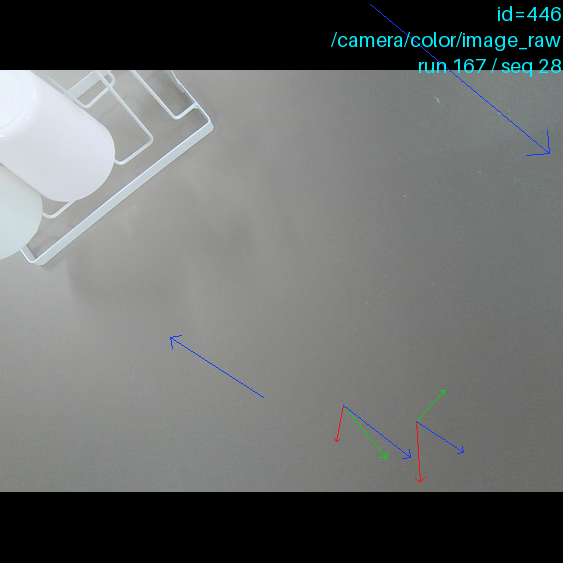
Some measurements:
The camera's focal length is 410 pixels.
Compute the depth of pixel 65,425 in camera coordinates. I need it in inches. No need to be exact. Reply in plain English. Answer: It's roughly 15 inches from the lens.
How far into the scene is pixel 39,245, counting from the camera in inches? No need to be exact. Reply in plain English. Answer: Looks like 16 inches.
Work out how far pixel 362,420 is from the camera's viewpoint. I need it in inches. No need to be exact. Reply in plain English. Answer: It's roughly 14 inches from the lens.
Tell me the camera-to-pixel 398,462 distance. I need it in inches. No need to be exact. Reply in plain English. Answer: I'd estimate 14 inches.
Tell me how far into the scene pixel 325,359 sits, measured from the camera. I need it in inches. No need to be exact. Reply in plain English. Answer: About 15 inches from the camera.
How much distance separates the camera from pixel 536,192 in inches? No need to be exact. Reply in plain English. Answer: 15 inches.
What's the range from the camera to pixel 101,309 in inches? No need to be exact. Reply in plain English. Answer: It's about 16 inches away.
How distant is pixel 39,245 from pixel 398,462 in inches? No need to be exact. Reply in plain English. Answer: Around 16 inches.
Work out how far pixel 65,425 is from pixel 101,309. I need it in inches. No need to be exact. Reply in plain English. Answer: Somewhere around 4 inches.
